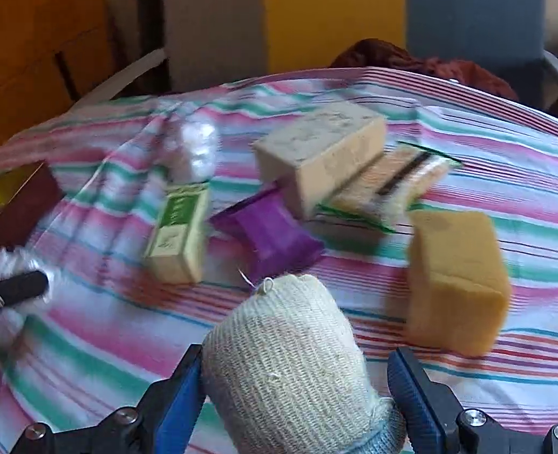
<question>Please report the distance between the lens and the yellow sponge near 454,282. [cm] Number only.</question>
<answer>12.8</answer>
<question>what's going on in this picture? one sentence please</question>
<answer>a gripper is at a cream knitted item over a striped cloth, with small boxes, a purple object and a clear-wrapped packet scattered behind it.</answer>
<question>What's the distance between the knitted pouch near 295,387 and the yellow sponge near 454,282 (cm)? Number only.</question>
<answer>8.6</answer>
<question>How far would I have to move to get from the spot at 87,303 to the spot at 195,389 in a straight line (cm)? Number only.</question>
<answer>16.3</answer>
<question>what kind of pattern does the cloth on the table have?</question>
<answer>it has stripes in pink, green, white and blue.</answer>
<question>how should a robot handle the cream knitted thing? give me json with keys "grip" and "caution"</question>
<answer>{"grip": "close the fingers gently on both sides of it", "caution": "it looks soft, so don't squeeze hard or snag the knit"}</answer>
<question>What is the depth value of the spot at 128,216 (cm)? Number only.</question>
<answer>26.5</answer>
